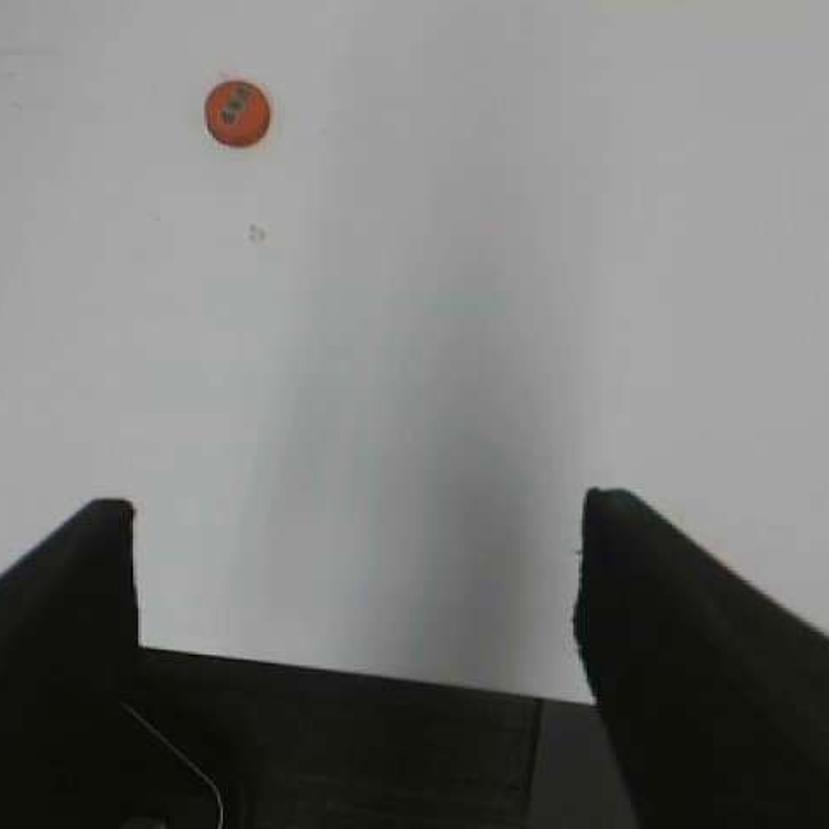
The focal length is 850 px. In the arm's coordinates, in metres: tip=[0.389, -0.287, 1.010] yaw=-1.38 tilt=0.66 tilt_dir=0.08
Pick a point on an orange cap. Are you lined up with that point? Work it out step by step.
Orange cap: pixel (239, 113)
Going straight down, the gripper lands at: (305, 575)
Offset right in the image ≈ -0.031 m
Offset up in the image ≈ 0.202 m
Image right, in the arm's axes = (cos(yaw), sin(yaw)) = (cos(-1.38), sin(-1.38)) = (0.190, -0.982)
Image up, in the arm's axes = (-sin(yaw), cos(yaw)) = (0.982, 0.190)
Move = offset right · image right + offset up · image up = -0.031 · (0.190, -0.982) + 0.202 · (0.982, 0.190) = (0.192, 0.069) m
New position = tip + move = (0.389, -0.287) + (0.192, 0.069) = (0.581, -0.218) m
Length of the move = √(0.192² + 0.069²) = 0.204 m
Lined up (within 0.02 m)? 0.204 ≥ 0.02, so no
